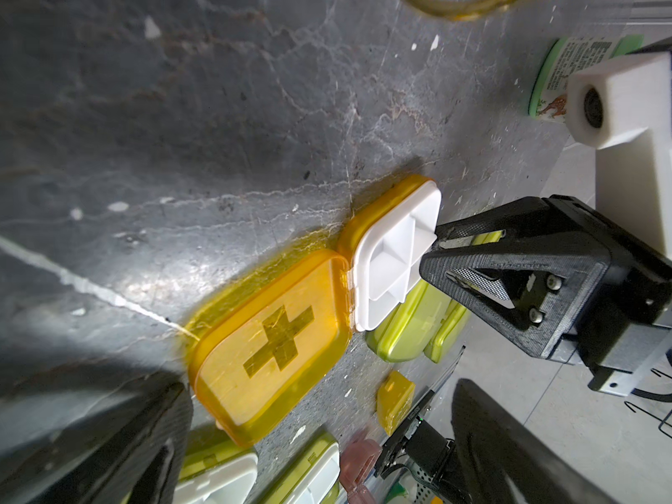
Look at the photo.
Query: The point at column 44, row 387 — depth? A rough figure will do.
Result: 0.06 m
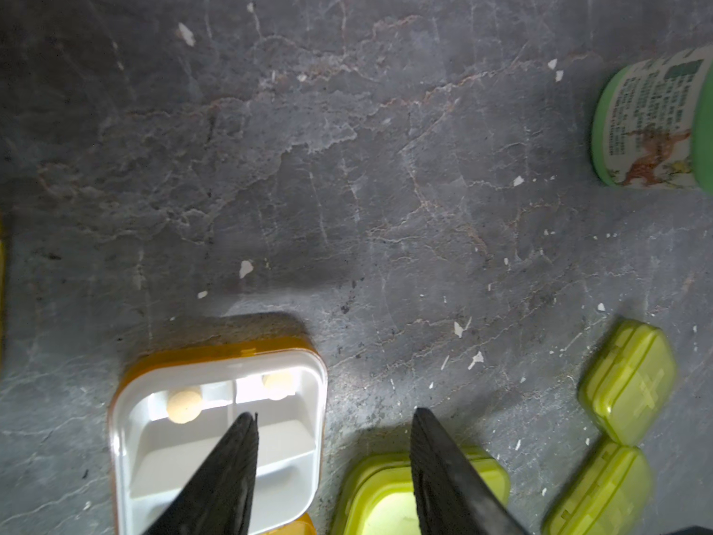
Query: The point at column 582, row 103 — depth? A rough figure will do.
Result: 0.17 m
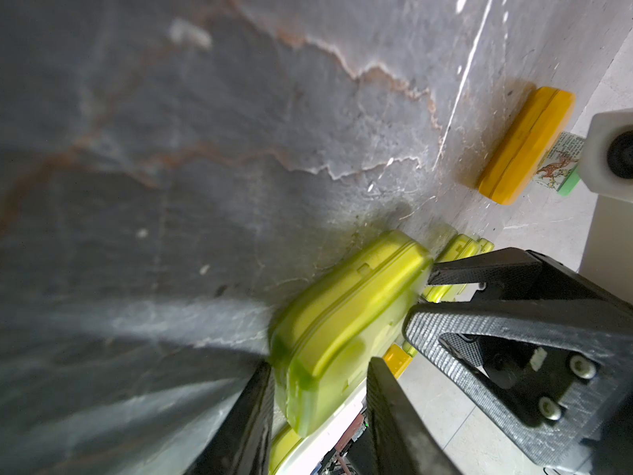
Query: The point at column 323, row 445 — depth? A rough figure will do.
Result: 0.18 m
